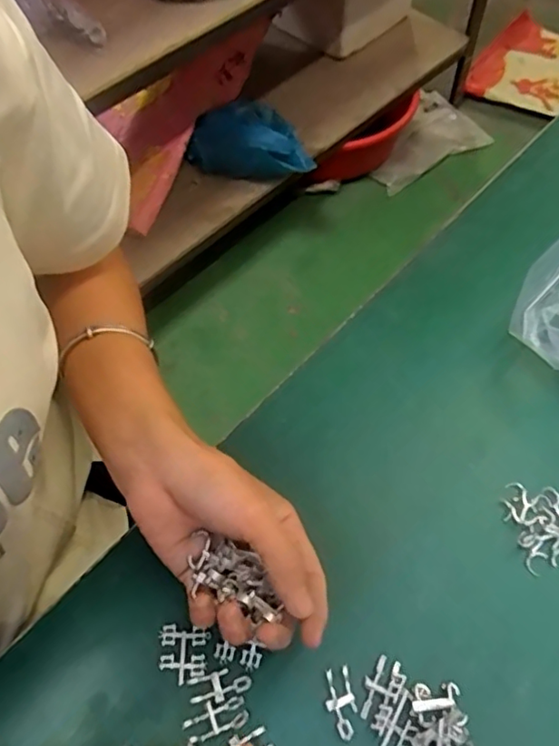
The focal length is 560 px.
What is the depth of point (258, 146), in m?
1.190
